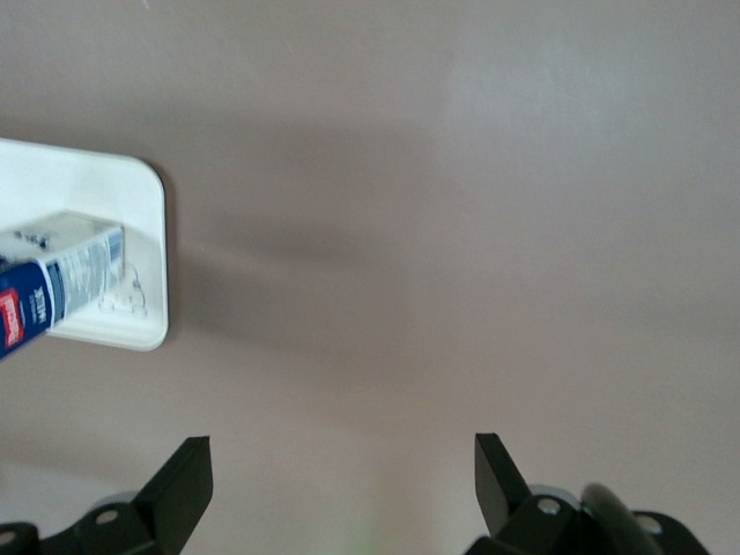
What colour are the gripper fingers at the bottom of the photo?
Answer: The gripper fingers are black.
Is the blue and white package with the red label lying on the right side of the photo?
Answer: No, the blue and white package with the red label is at the left edge of the photo.
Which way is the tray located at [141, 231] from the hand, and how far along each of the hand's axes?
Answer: 9 inches to the left, then 3 inches up, then 13 inches forward
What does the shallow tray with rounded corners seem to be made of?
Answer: It seems to be made of smooth plastic.
